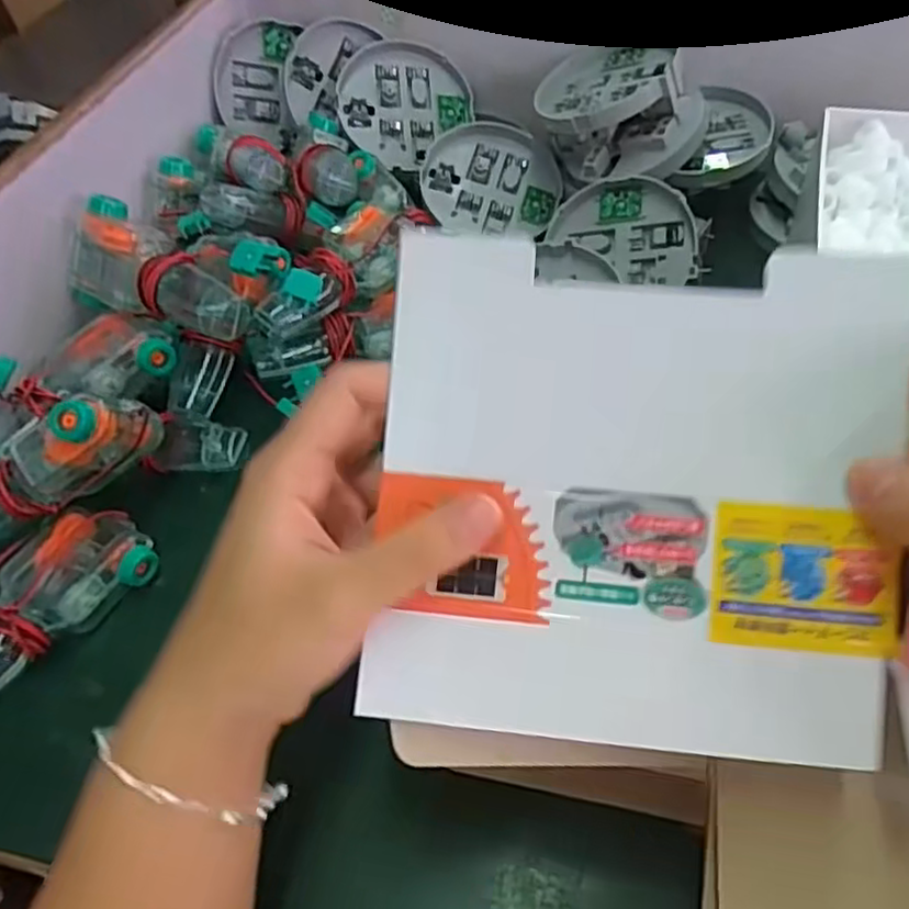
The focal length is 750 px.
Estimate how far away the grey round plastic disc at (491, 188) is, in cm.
57.5
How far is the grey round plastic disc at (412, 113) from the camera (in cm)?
59.2
